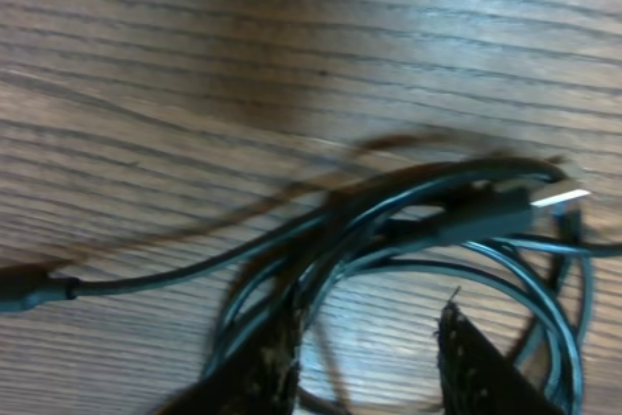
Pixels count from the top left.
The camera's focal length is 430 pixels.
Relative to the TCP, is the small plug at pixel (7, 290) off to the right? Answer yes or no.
No
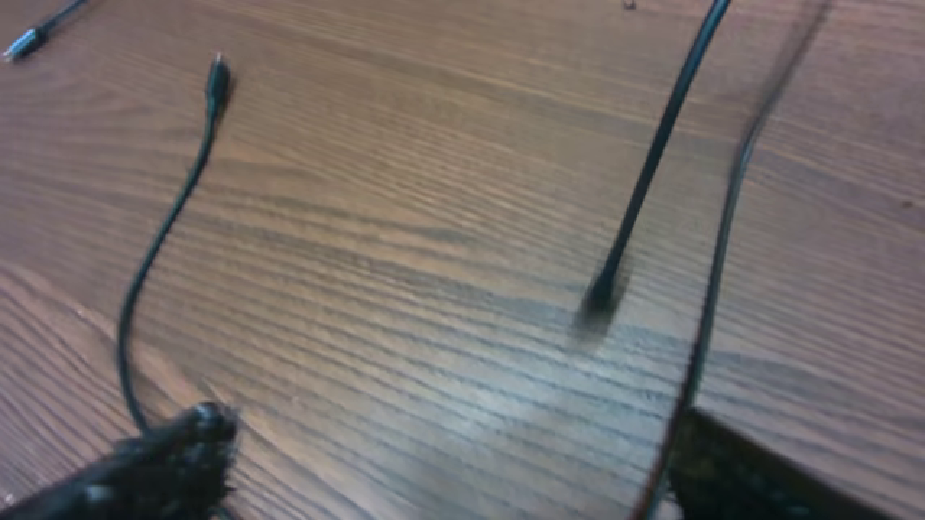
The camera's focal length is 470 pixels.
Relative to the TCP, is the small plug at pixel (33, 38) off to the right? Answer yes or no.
No
